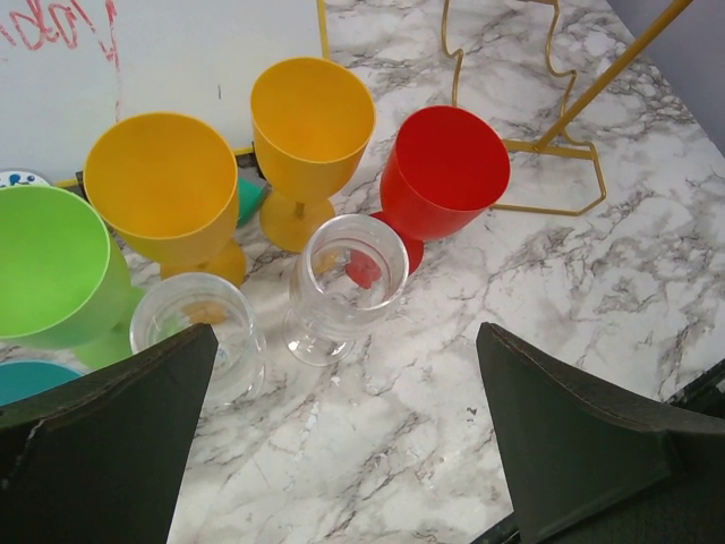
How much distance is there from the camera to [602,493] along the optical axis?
0.073m

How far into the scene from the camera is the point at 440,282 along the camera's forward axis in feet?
1.492

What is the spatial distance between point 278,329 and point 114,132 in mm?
209

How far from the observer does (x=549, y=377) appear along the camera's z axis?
0.095 metres

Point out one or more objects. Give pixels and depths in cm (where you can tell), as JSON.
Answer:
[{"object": "green cup", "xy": [45, 266], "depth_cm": 28.3}, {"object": "clear glass", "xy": [346, 278]}]

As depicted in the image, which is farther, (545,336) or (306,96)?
(545,336)

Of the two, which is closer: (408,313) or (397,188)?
(397,188)

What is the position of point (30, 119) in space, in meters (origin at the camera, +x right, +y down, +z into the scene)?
(-0.267, -0.125, 0.349)

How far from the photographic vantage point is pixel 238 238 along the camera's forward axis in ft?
1.393

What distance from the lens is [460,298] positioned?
0.454 meters

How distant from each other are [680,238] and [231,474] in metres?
0.571

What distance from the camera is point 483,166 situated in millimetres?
330

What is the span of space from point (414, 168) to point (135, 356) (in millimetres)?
287

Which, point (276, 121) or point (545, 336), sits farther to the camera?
point (545, 336)

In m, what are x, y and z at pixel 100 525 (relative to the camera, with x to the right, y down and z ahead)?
(-0.052, 0.048, 0.085)

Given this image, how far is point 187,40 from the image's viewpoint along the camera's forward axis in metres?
0.361

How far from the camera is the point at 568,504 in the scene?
8.5 centimetres

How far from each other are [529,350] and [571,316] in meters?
0.403
